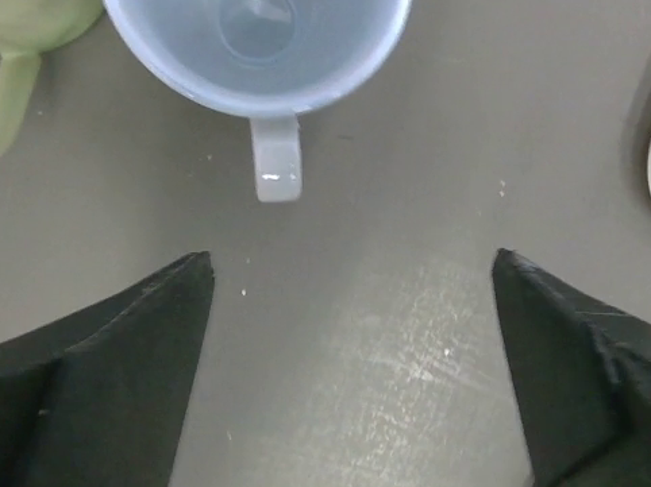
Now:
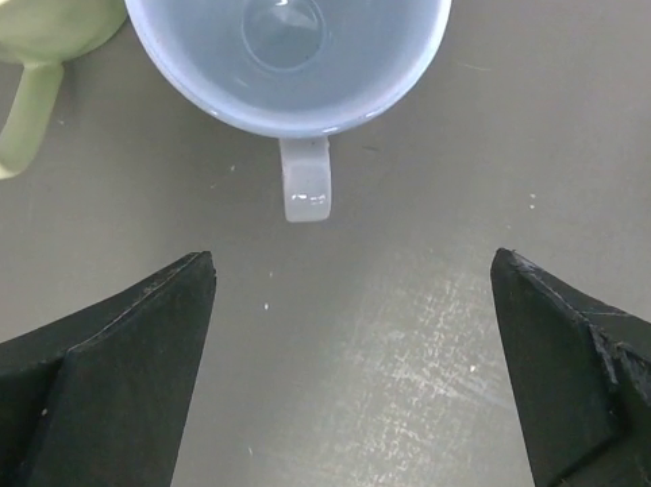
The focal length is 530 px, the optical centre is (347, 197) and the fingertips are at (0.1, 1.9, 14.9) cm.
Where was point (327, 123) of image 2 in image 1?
[295, 102]
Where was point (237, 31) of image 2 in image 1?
[211, 21]
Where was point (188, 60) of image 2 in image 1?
[163, 46]
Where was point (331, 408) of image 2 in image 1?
[308, 392]
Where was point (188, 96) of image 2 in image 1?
[164, 79]
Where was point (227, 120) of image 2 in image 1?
[202, 102]
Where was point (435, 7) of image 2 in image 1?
out of view
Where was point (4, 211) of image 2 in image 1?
out of view
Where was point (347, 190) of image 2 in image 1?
[322, 177]
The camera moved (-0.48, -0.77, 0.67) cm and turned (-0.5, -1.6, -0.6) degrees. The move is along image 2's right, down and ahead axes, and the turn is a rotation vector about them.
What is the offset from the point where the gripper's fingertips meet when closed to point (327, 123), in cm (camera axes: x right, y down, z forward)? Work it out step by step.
Match in image 1: (295, 102)
Lens distortion: small
With the camera's turn undone = (295, 102) rotated by (0.5, 1.6, 0.6) degrees = (311, 97)
Parallax in y = 97 - 123 = -26 px
Pixels from centre = 97 - 197 = -100 px
Depth = (focal length * move down - pixels from centre * move ahead) / parallax = (530 * (-0.77) - (-100) * 0.67) / (-26) = (-408.1 - (-67)) / (-26) = -341.1 / (-26) = 13.1 cm
Right of the camera = (x - centre x) * depth / focal length = (327 - 347) * 13.1 / 530 = -0.5 cm
Down from the camera = (y - centre y) * depth / focal length = (123 - 197) * 13.1 / 530 = -1.8 cm
Offset = (right, down, depth) - fingertips = (-0.5, -1.8, 13.1) - (0.1, 1.9, 14.9) = (-0.6, -3.7, -1.8) cm
Would closing now pinch that exact spot? no
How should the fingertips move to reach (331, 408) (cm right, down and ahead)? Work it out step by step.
Match in image 1: (308, 392)
Lens distortion: small
With the camera's turn undone = (308, 392) rotated by (0.5, 1.6, 0.6) degrees = (321, 386)
Parallax in y = 386 - 408 = -22 px
Pixels from centre = 386 - 197 = 189 px
Depth = (focal length * move down - pixels from centre * move ahead) / parallax = (530 * (-0.77) - 189 * 0.67) / (-22) = (-408.1 - 126.63) / (-22) = -534.73 / (-22) = 24.3 cm
Right of the camera = (x - centre x) * depth / focal length = (331 - 347) * 24.3 / 530 = -0.7 cm
Down from the camera = (y - centre y) * depth / focal length = (408 - 197) * 24.3 / 530 = 9.7 cm
Offset = (right, down, depth) - fingertips = (-0.7, 9.7, 24.3) - (0.1, 1.9, 14.9) = (-0.8, 7.8, 9.4) cm
Would closing now pinch that exact spot? no
